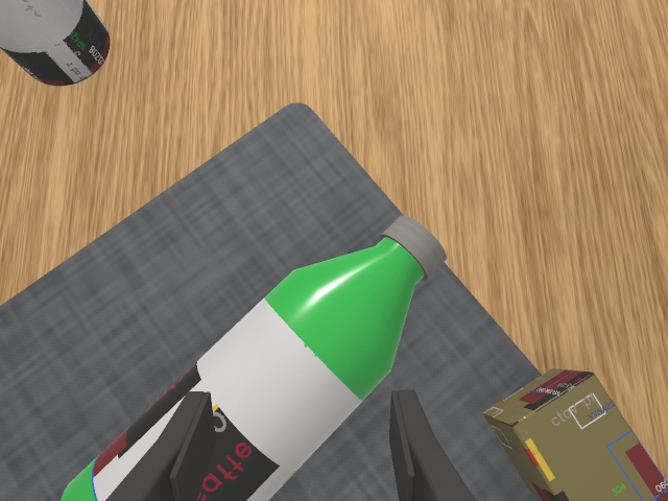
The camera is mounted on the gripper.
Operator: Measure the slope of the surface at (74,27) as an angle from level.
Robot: ~90 deg
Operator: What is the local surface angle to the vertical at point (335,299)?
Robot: ~61 deg
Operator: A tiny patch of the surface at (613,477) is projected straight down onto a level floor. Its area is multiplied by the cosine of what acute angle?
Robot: ~0 deg
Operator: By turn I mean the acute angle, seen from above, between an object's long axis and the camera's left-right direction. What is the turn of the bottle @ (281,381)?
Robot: ~45 deg
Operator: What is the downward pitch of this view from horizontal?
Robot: ~77 deg
